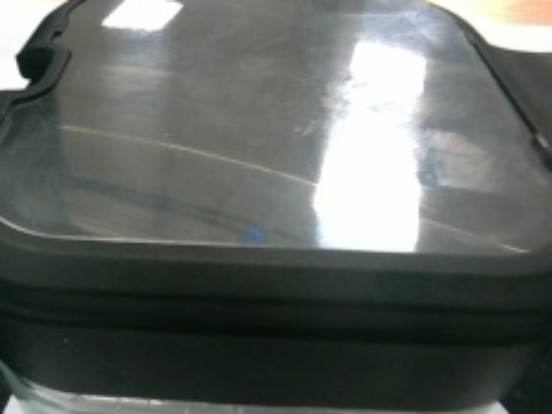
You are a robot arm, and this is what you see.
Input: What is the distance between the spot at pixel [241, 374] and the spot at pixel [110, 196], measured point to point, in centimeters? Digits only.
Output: 2.6
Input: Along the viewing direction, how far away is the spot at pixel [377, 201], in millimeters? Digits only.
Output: 64
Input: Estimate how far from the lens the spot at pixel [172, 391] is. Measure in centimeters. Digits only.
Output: 6.2
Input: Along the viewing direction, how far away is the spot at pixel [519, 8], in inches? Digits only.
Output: 12.9
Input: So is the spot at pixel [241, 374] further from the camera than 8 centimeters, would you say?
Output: no
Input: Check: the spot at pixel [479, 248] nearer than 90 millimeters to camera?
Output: yes
